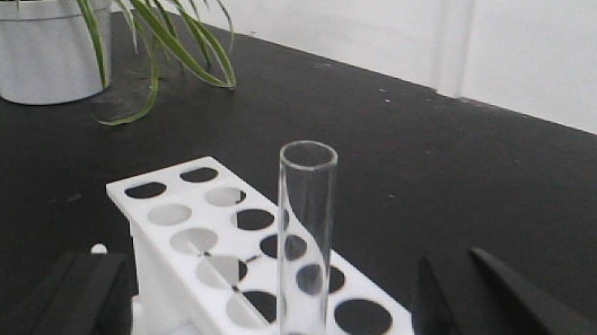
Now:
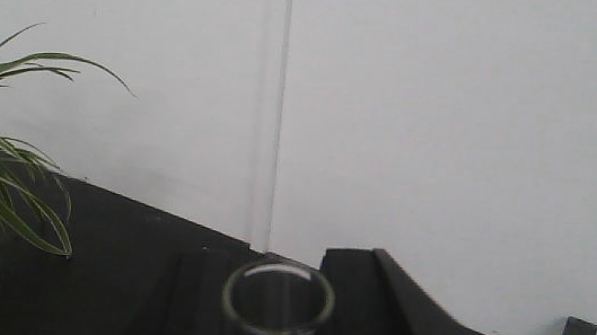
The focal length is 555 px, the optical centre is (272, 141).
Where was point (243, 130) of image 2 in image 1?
out of view
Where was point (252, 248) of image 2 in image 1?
[439, 92]
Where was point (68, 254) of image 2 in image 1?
[231, 86]
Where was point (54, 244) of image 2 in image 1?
[218, 77]
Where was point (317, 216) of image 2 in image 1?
[532, 44]
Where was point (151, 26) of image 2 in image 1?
out of view
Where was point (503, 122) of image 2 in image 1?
out of view
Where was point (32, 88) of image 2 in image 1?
out of view
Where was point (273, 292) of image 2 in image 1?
on the gripper
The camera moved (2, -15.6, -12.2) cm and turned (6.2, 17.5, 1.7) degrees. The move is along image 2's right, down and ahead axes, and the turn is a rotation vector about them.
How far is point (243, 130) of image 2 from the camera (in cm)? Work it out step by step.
Match in image 1: out of view, so can't triangulate
Depth ~ 87.1 cm
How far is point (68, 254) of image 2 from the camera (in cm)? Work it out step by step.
Match in image 1: (231, 86)
Lens distortion: small
Corrected for the turn = (231, 86) rotated by (-6.2, -17.5, -1.7) degrees = (51, 149)
Disparity in y = 149 - 254 = -105 px
Pixels from centre = 149 - 141 = 8 px
Depth = (focal length * move down - pixels from centre * move ahead) / disparity = (555 * (-15.6) - 8 * (-12.2)) / (-105) = (-8658 - (-97.6)) / (-105) = -8560.4 / (-105) = 81.5 cm
